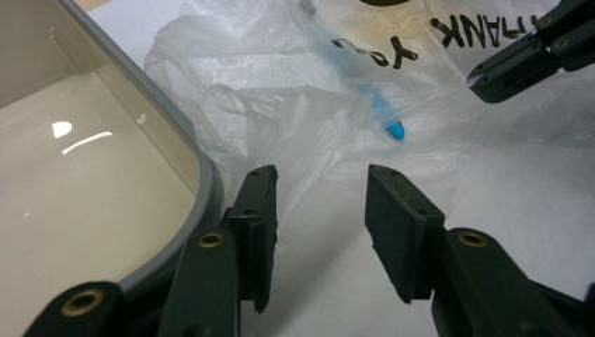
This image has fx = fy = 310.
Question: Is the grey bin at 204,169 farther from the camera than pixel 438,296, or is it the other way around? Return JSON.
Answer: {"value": "grey bin at 204,169"}

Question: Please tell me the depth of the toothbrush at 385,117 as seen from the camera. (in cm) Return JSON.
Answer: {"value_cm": 22.9}

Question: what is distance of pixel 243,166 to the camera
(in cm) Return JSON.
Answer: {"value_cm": 20.9}

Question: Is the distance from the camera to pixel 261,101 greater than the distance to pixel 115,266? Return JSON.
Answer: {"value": true}

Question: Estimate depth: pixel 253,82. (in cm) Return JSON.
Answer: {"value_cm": 24.6}

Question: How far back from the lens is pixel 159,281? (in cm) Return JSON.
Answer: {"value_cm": 6.5}

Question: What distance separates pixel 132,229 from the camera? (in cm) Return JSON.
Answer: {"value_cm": 18.5}

